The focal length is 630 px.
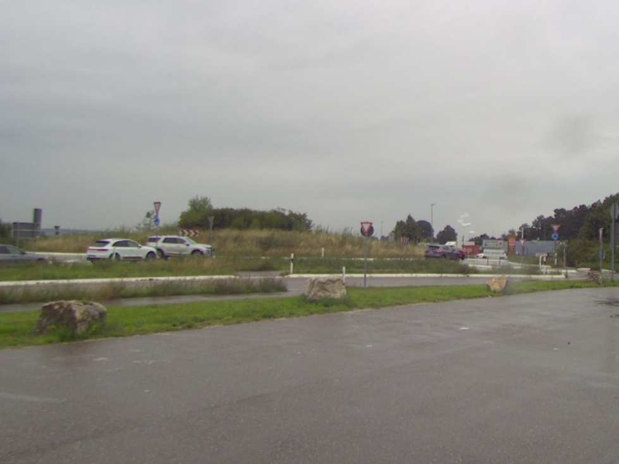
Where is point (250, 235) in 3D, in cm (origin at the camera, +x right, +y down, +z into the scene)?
(-557, 33, 6253)

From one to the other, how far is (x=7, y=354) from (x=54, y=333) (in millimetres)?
1115

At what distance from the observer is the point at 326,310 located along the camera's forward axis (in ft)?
39.1

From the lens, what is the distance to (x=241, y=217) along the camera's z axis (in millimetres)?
68587

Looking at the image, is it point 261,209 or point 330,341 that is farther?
point 261,209

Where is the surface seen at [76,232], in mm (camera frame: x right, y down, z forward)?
(-23275, 138, 67017)

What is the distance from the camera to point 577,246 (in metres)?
59.7

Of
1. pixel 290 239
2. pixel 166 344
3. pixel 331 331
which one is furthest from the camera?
pixel 290 239

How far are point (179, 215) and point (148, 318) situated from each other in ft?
201

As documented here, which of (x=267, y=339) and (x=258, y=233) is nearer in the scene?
(x=267, y=339)

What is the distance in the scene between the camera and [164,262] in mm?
39252

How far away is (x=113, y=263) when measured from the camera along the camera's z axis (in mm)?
35548

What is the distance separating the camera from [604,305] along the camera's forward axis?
13245mm

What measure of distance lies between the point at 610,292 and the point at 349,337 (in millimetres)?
10941

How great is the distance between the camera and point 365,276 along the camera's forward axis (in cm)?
3642

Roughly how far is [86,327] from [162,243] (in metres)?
39.6

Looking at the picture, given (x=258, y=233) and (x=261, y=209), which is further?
(x=261, y=209)

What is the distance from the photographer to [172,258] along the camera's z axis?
132ft

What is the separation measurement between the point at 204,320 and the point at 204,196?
6841 centimetres

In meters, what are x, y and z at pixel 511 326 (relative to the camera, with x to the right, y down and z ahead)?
(3.27, 1.47, 9.86)

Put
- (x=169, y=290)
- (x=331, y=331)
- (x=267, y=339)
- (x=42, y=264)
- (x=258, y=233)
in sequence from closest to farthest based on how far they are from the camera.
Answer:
(x=267, y=339)
(x=331, y=331)
(x=169, y=290)
(x=42, y=264)
(x=258, y=233)

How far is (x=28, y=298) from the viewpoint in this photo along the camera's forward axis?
72.0 ft

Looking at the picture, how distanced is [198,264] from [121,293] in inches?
580
